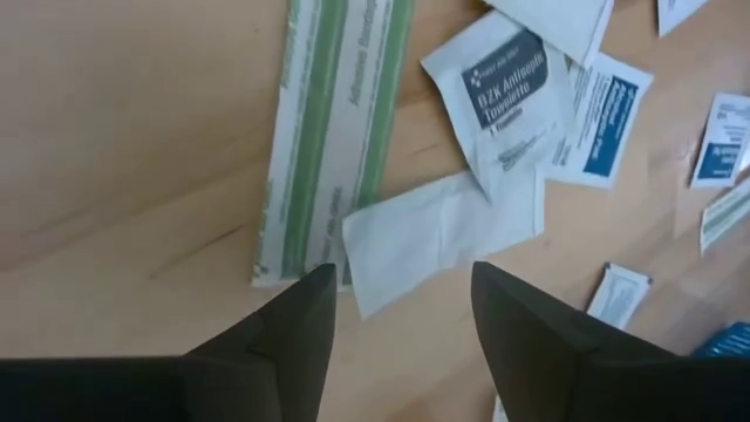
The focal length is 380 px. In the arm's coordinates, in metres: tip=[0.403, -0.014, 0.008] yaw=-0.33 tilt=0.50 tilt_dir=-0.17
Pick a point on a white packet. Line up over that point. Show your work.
White packet: at (440, 232)
Spot straight below the gripper: (390, 264)
Offset right in the picture ≈ 0.019 m
Offset up in the picture ≈ 0.007 m
Picture right, in the arm's axes = (cos(yaw), sin(yaw)) = (cos(-0.33), sin(-0.33)) = (0.946, -0.324)
Picture up, in the arm's axes = (-sin(yaw), cos(yaw)) = (0.324, 0.946)
Move = offset right × picture right + offset up × picture up = 0.019 × (0.946, -0.324) + 0.007 × (0.324, 0.946) = (0.020, 0.000) m
New position = tip + move = (0.403, -0.014) + (0.020, 0.000) = (0.423, -0.014) m
Distance to move = √(0.020² + 0.000²) = 0.02000 m
Lined up already (within 0.02 m)? 0.02000 ≥ 0.02, so no
